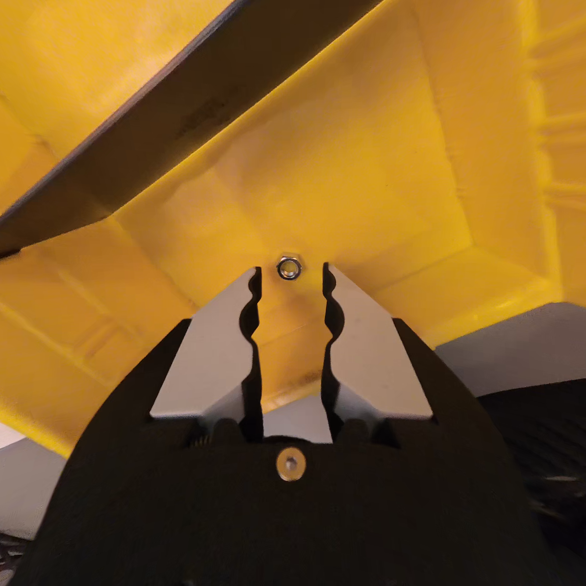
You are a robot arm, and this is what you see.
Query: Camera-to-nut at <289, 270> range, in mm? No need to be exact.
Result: 161 millimetres
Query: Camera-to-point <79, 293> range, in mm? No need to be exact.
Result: 116 millimetres
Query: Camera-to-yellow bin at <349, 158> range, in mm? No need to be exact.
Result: 133 millimetres
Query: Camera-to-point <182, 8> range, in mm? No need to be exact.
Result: 106 millimetres
